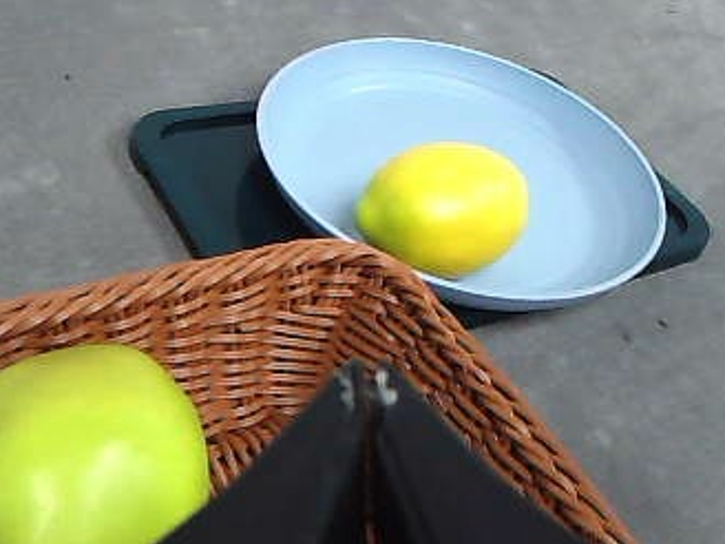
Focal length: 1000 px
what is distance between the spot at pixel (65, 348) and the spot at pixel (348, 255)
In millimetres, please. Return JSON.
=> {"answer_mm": 110}
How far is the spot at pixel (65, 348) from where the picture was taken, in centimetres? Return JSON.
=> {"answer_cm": 28.5}
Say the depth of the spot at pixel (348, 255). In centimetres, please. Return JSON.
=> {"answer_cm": 35.7}
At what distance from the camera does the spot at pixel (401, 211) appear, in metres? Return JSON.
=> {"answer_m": 0.408}
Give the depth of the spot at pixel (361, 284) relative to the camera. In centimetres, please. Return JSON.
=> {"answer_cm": 36.2}
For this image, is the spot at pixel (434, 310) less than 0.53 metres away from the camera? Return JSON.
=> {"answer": true}
